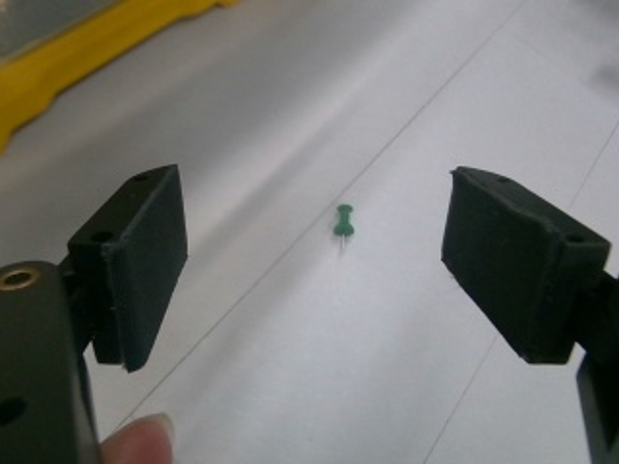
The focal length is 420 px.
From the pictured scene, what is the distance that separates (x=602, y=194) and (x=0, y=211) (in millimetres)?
294

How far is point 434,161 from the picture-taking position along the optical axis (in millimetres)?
220

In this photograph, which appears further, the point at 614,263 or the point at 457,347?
the point at 614,263

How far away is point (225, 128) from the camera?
203 mm

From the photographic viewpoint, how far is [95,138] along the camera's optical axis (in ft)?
0.613

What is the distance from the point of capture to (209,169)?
0.192 meters

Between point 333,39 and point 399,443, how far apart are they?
8.24 inches

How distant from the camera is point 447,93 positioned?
0.243m

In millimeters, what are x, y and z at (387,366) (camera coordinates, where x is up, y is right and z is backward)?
(-54, 31, -170)

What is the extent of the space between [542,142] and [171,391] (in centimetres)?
23.1

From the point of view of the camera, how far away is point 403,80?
0.788 feet

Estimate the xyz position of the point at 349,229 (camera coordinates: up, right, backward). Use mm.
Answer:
(1, 17, -188)

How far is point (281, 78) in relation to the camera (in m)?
0.222

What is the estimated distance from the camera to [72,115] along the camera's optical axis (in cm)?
18.9

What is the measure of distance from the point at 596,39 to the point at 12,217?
366 mm

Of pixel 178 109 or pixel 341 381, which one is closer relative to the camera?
pixel 341 381

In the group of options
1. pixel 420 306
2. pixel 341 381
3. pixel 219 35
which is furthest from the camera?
pixel 219 35
